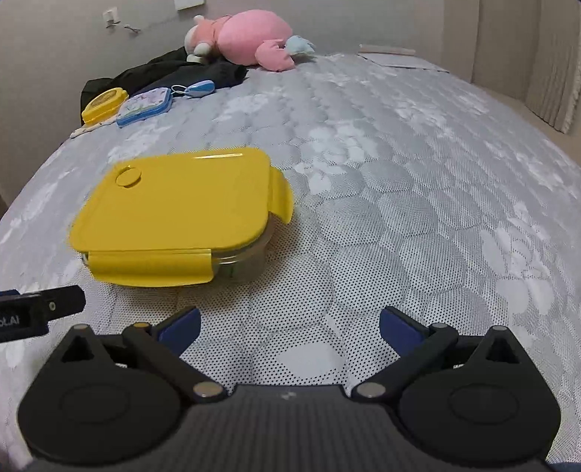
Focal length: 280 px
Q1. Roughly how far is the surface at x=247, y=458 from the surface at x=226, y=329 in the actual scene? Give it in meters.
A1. 0.190 m

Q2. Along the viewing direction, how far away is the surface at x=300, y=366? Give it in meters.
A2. It's roughly 0.188 m from the lens.

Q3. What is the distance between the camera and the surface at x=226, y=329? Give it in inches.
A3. Maybe 8.5 in.

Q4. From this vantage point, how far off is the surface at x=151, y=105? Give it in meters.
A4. About 0.575 m from the camera.

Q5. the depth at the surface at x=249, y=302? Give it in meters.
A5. Looks like 0.233 m.

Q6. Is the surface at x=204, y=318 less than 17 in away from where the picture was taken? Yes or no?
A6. Yes

